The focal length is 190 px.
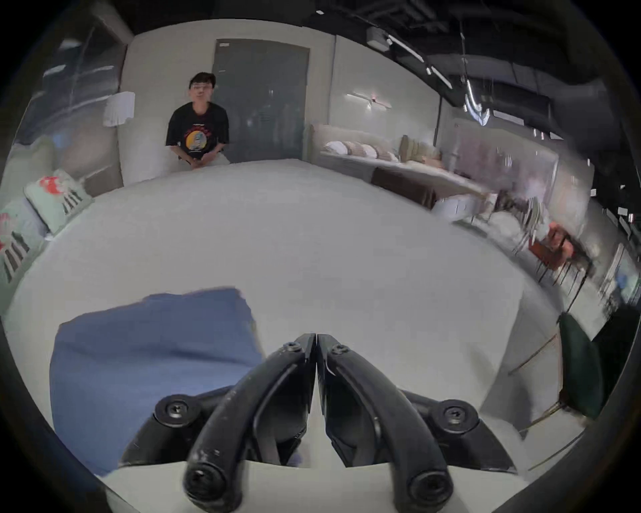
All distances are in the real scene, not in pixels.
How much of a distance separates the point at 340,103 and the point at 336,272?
3544mm

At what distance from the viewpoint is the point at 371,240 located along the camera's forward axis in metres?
0.340

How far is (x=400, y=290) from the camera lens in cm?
23.4

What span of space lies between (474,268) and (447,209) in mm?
1688

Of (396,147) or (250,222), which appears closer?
(250,222)

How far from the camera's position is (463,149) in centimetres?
462.5

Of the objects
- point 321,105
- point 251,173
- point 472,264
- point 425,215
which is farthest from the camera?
point 321,105

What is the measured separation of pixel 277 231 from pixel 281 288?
0.477 feet

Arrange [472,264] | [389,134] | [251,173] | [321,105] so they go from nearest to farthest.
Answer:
[472,264]
[251,173]
[321,105]
[389,134]

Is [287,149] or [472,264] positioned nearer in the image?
[472,264]

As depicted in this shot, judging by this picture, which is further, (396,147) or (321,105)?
(396,147)

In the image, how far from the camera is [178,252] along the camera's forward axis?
25.2 centimetres

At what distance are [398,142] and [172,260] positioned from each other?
468.8 centimetres

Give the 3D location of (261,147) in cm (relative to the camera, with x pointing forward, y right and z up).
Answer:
(247.9, -89.7, 164.0)

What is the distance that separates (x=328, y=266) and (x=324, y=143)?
2.990 m

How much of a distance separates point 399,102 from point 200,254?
4744 millimetres

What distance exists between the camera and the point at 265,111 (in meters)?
2.164

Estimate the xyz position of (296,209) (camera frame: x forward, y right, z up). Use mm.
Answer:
(431, -58, 109)

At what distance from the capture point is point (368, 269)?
266 mm

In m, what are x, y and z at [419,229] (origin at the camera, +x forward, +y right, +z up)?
(0.418, 0.239, 0.064)

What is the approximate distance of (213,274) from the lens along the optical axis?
223mm

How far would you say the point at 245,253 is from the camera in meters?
0.268

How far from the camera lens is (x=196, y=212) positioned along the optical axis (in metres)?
0.380
